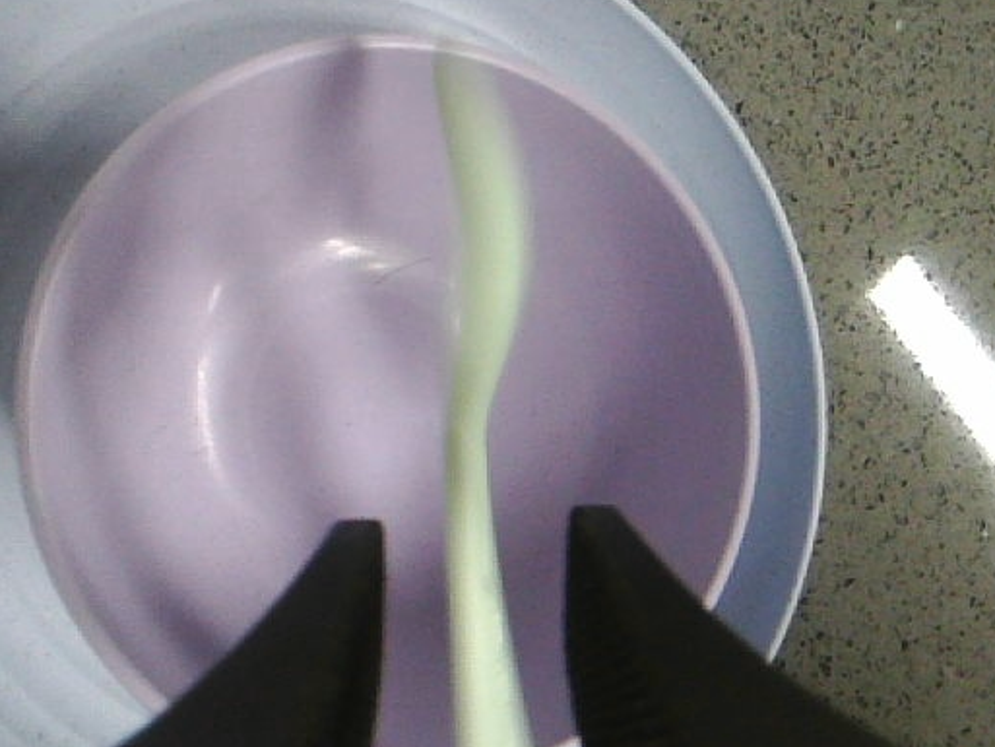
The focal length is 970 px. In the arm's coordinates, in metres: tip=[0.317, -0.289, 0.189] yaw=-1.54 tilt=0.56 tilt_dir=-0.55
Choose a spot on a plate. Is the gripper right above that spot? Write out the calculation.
Plate: at (12, 84)
Where the gripper would land: (316, 507)
Error right in the image ≈ -0.063 m
Error up in the image ≈ 0.085 m
Image right, in the arm's axes = (cos(yaw), sin(yaw)) = (cos(-1.54), sin(-1.54)) = (0.031, -1.000)
Image up, in the arm's axes = (-sin(yaw), cos(yaw)) = (1.000, 0.031)
Move = error right × image right + error up × image up = -0.063 × (0.031, -1.000) + 0.085 × (1.000, 0.031) = (0.083, 0.066) m
New position = tip + move = (0.317, -0.289) + (0.083, 0.066) = (0.400, -0.223) m
Length of the move = √(0.083² + 0.066²) = 0.106 m
Lined up (within 0.02 m)? 0.106 ≥ 0.02, so no
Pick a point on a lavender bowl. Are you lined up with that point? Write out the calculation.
Lavender bowl: at (235, 365)
Where the gripper would land: (316, 507)
Error right in the image ≈ -0.018 m
Error up in the image ≈ 0.030 m
Image right, in the arm's axes = (cos(yaw), sin(yaw)) = (cos(-1.54), sin(-1.54)) = (0.031, -1.000)
Image up, in the arm's axes = (-sin(yaw), cos(yaw)) = (1.000, 0.031)
Move = error right × image right + error up × image up = -0.018 × (0.031, -1.000) + 0.030 × (1.000, 0.031) = (0.029, 0.019) m
New position = tip + move = (0.317, -0.289) + (0.029, 0.019) = (0.346, -0.270) m
Length of the move = √(0.029² + 0.019²) = 0.035 m
Lined up (within 0.02 m)? 0.035 ≥ 0.02, so no
